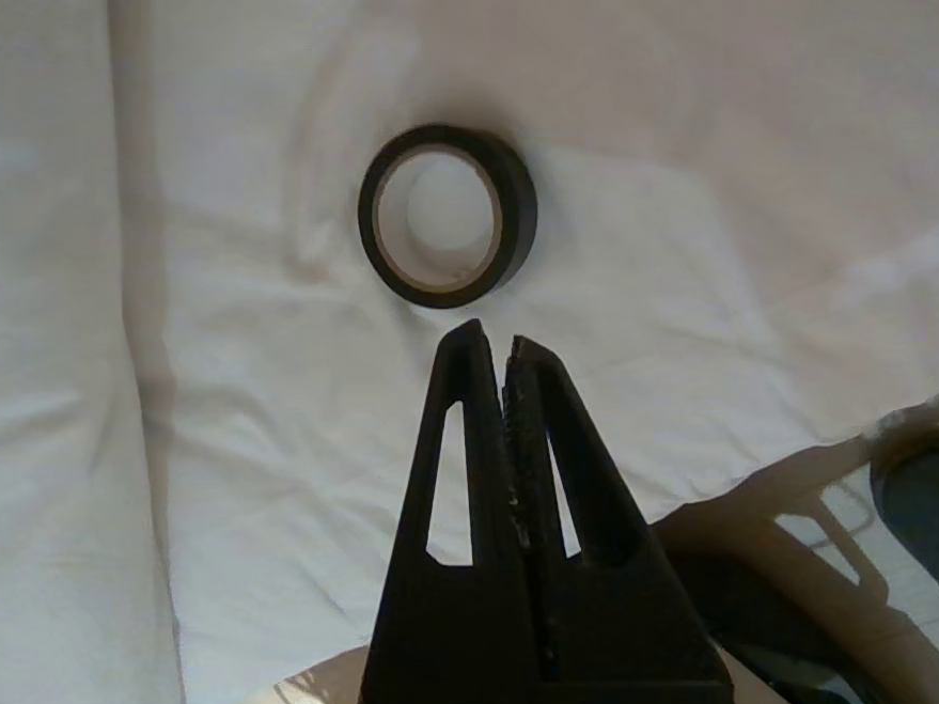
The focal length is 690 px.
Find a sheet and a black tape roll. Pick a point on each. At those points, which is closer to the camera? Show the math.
Sheet: at (830, 169), depth ≈ 18.2 cm
Black tape roll: at (498, 163), depth ≈ 21.0 cm
Depths: 18.2 < 21.0
Closer: sheet
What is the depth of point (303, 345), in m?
0.268
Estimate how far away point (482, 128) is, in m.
0.217
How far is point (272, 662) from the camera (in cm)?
35.3
